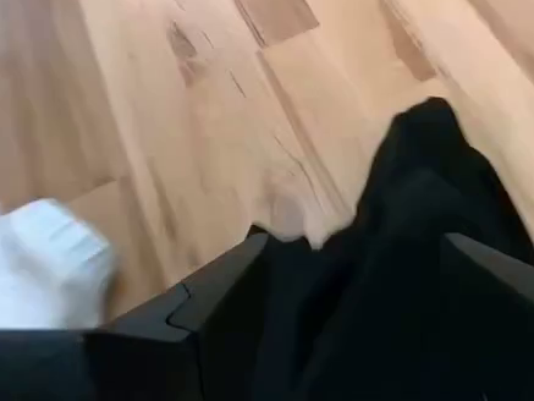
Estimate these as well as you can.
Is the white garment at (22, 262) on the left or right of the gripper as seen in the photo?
Left, that's it.
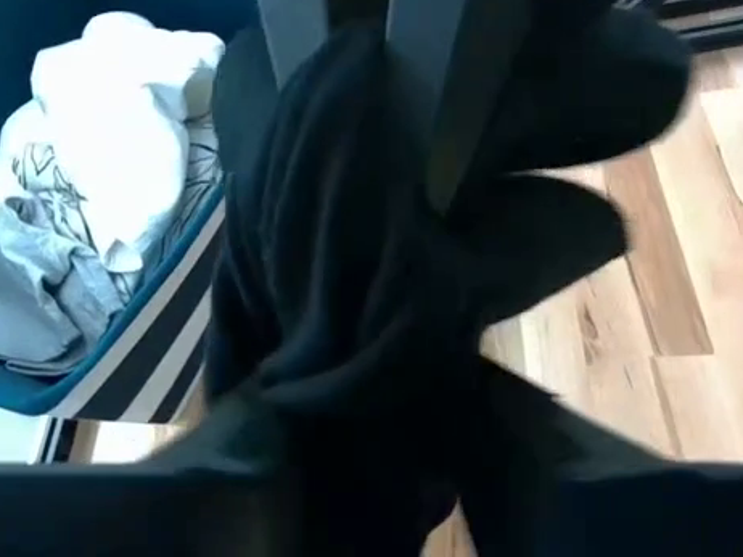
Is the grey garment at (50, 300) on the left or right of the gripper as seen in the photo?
Left, that's it.
